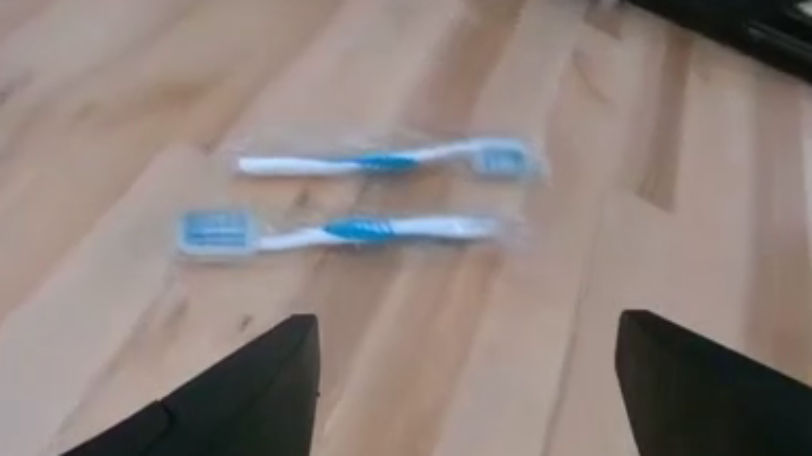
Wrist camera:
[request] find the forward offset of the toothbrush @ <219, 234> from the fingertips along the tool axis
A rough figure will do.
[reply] 0.18 metres.
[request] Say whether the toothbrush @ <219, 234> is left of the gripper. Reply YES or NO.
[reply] YES.
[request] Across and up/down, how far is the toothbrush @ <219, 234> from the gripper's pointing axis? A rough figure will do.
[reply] 0.10 metres to the left, 0.06 metres down.
